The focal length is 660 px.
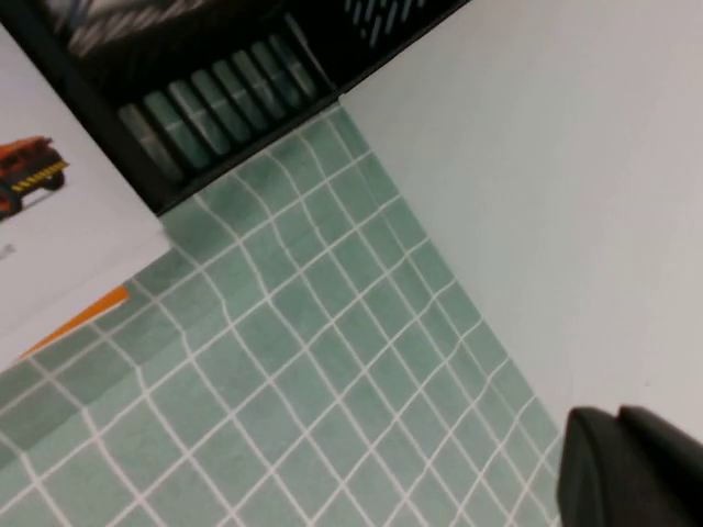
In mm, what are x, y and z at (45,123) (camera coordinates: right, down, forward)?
(-165, -82, 370)

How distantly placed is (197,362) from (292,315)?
96mm

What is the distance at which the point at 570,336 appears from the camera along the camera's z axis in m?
0.632

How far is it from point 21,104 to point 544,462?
0.572 metres

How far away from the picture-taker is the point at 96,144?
38.3 centimetres

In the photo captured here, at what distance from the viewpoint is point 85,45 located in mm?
381

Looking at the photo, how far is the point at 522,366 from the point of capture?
0.687 metres

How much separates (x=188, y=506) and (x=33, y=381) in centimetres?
12.5

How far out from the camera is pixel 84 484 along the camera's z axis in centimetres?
38.5

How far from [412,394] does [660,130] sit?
11.41 inches

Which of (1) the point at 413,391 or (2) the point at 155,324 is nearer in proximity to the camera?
(2) the point at 155,324

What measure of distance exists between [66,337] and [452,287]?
1.254 feet

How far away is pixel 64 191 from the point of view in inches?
14.37

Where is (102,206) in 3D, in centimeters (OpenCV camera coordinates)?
(-13.5, -3.7, 37.5)

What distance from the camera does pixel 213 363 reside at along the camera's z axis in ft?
1.528

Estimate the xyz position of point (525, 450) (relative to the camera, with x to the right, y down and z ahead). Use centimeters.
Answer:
(18.2, 17.9, 66.8)

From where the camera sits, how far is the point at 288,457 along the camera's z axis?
0.486 m

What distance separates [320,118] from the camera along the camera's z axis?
60.8 centimetres

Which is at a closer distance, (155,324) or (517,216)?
(155,324)

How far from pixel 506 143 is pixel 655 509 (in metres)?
0.504
